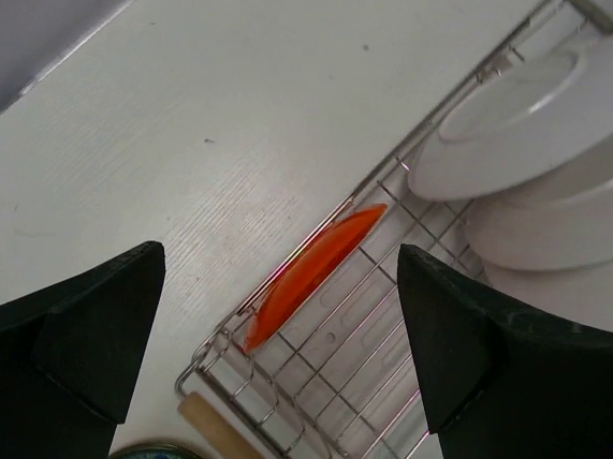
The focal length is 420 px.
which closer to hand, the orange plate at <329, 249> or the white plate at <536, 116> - the orange plate
